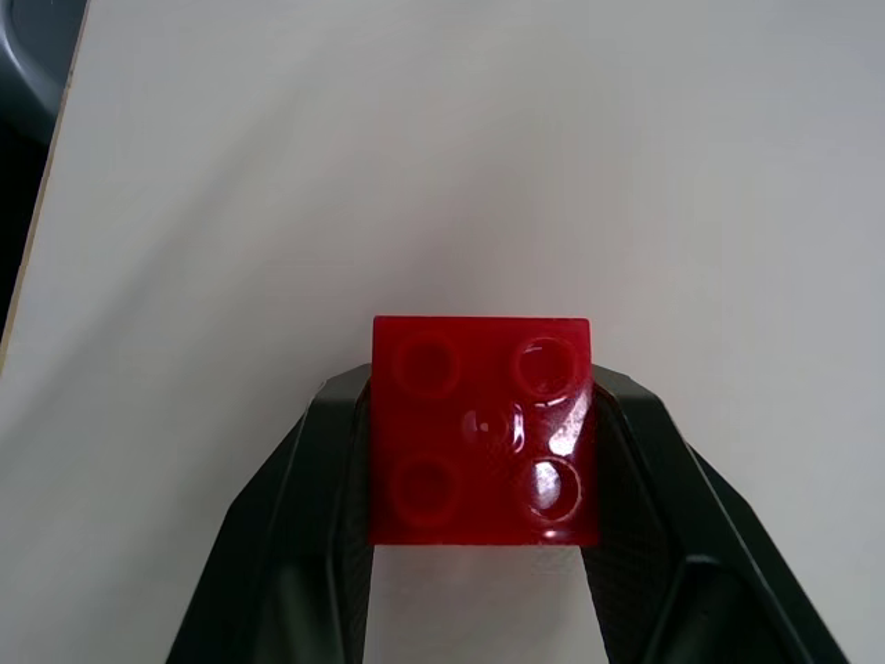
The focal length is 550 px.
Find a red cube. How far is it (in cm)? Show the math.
Pixel: (484, 459)
Endpoints: (483, 318), (483, 544)
Size in pixels = 544 - 318 = 226 px
Physical size ≈ 3.1 cm
Distance from the camera = focal length × physical size / size in pixels = 550 × 3.1 / 226 = 7.5 cm
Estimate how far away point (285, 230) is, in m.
0.121
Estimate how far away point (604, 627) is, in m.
0.077
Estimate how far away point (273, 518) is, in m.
0.060
